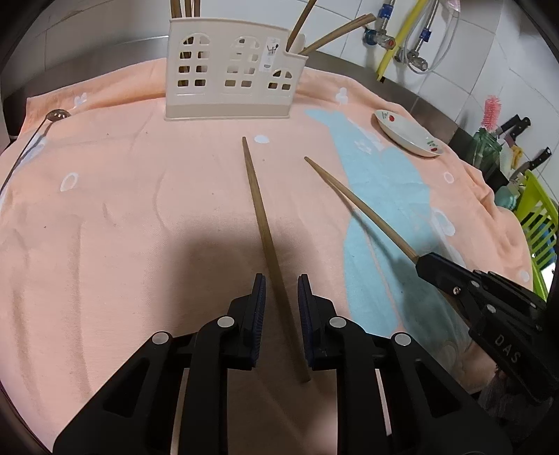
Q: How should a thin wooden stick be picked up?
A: Grip it gently near the middle so it stays balanced and doesn't snap.
Q: If I'm looking through this camera, how far away is the peach towel at <122, 210>?
A: roughly 13.7cm
Q: I need to know which of the brown chopstick at <257, 207> and point <242, 382> is farther from the camera.
A: the brown chopstick at <257, 207>
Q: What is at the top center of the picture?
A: A white slotted utensil holder
Q: Which object lies further away from the lens, point <199, 72> or the cream utensil holder at <231, 102>?
A: the cream utensil holder at <231, 102>
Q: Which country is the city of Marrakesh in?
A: Morocco
Q: What is the direct line distance between the cream utensil holder at <231, 102> and point <375, 208>?
A: roughly 22.6cm
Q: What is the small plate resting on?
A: The small plate is resting on the peach cloth.
